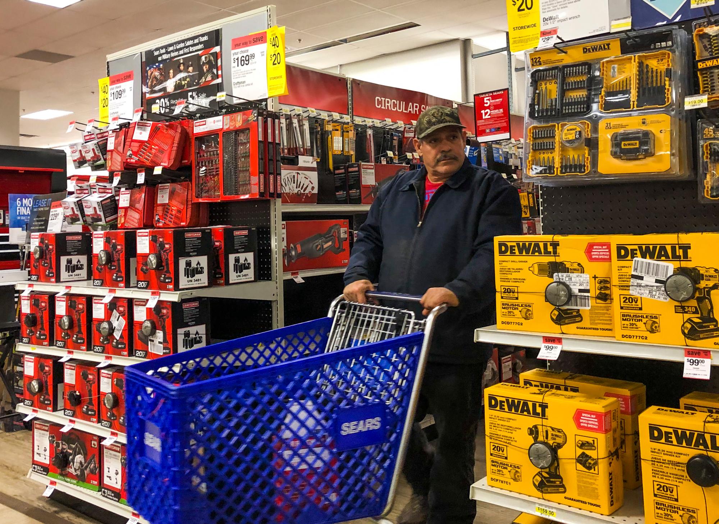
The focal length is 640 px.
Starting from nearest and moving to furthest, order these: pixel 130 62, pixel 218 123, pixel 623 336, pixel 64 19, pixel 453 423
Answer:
pixel 623 336
pixel 453 423
pixel 218 123
pixel 130 62
pixel 64 19

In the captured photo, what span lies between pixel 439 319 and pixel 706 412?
1012mm

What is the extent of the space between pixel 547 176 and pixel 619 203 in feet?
1.23

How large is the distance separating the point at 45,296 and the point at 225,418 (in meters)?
2.52

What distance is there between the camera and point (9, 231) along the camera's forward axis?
561 centimetres

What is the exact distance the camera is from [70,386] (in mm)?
3641

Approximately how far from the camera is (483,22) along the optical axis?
9414mm

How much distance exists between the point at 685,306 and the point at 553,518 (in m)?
0.73

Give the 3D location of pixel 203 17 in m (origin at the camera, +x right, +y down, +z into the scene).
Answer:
(-2.05, -3.21, 8.43)

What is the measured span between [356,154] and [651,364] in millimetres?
3063

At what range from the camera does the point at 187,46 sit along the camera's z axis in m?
3.91

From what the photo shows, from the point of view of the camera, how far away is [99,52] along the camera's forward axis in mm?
9820

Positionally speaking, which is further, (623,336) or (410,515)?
(410,515)

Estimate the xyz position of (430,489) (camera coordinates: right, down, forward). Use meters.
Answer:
(0.27, 0.88, 2.48)

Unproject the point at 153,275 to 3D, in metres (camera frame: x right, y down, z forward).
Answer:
(-1.02, 0.07, 3.19)

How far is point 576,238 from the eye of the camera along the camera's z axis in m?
1.88

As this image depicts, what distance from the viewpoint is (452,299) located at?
2203 millimetres

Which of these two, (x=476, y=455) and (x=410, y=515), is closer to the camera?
(x=410, y=515)

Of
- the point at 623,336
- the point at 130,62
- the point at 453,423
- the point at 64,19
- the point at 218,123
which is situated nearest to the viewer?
the point at 623,336

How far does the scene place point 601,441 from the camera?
1.79 metres

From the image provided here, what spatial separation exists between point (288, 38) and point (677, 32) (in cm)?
841

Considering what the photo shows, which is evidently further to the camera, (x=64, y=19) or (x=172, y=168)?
(x=64, y=19)

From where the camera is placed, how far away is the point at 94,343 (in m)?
3.51
